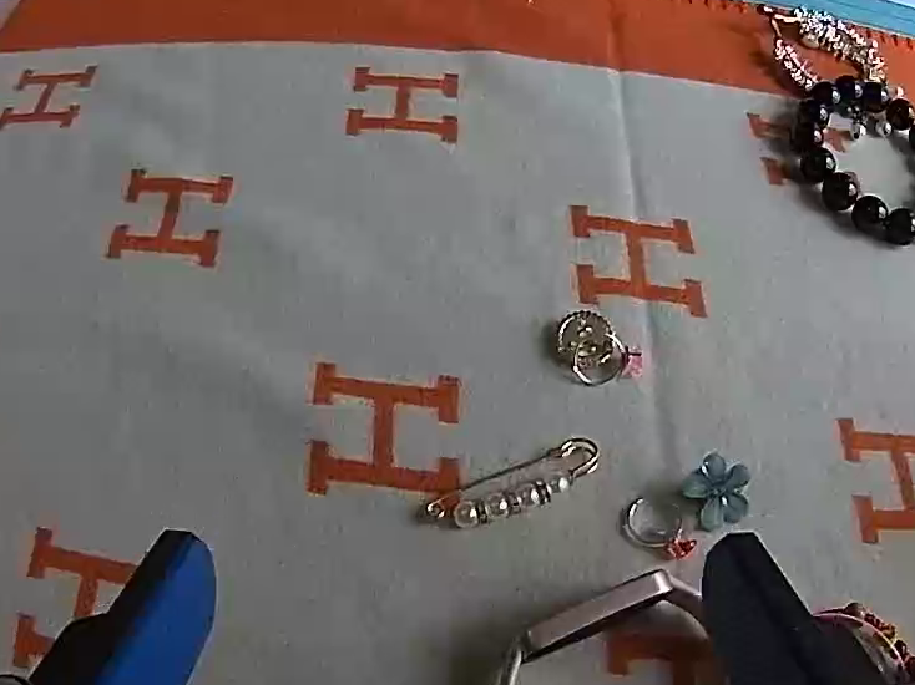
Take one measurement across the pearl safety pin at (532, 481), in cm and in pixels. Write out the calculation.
Actual span ≈ 5.2 cm
Opposite edges: (440, 522), (600, 452)
Span in pixels = √((600 − 440)² + (522 − 452)²) = 175 px
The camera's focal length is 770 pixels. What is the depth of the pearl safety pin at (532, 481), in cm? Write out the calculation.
Distance from the camera = focal length × actual span / span in pixels = 770 × 5.2 / 175 = 22.9 cm
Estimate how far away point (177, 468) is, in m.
0.223
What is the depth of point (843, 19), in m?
0.359
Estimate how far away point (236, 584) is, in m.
0.205
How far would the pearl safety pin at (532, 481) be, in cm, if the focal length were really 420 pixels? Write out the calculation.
Distance from the camera = focal length × actual span / span in pixels = 420 × 5.2 / 175 = 12.5 cm
